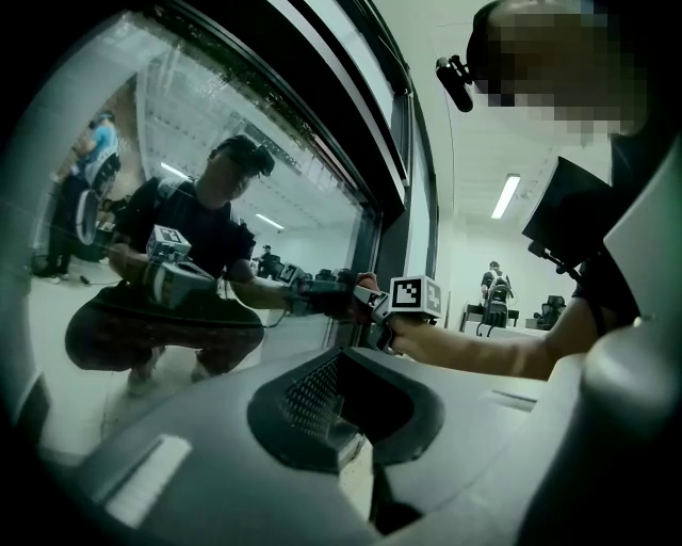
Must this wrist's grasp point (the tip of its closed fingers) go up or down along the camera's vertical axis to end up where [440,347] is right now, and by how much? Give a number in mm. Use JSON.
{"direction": "down", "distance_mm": 73}

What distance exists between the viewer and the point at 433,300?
24.6 centimetres

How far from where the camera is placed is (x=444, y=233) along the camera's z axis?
2769 mm

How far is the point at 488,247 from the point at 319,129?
3.752m

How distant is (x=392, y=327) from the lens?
26.8 cm

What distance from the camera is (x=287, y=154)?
0.262 meters

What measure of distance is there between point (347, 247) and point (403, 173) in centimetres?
30.7

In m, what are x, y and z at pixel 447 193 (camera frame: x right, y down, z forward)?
(1.929, -1.391, 2.469)

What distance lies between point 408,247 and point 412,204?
0.537 feet

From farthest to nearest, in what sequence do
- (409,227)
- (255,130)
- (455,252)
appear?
(455,252) > (409,227) > (255,130)

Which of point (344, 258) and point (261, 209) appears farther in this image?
point (344, 258)

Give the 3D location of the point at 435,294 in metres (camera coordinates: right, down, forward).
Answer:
(0.163, 0.043, 0.254)

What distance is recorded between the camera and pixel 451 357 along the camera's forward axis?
212 millimetres

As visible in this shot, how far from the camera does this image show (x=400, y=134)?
0.540 m

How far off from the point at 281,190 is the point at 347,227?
0.693 feet

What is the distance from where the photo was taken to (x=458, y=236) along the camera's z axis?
2.784 meters

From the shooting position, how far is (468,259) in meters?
2.660

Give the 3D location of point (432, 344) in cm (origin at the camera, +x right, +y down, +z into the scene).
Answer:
(14.9, 12.3, 23.0)

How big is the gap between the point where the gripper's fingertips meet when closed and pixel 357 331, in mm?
412

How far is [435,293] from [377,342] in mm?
137

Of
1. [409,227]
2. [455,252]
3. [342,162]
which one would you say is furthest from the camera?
[455,252]

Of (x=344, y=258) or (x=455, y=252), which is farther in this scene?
(x=455, y=252)

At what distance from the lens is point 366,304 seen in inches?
13.28

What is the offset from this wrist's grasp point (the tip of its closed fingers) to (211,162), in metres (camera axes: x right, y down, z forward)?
(-0.189, -0.204, 0.056)

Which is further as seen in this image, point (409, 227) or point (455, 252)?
point (455, 252)

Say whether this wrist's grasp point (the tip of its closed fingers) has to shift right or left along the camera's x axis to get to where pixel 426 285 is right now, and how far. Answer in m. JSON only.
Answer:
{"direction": "right", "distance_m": 0.132}

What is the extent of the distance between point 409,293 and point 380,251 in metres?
0.289
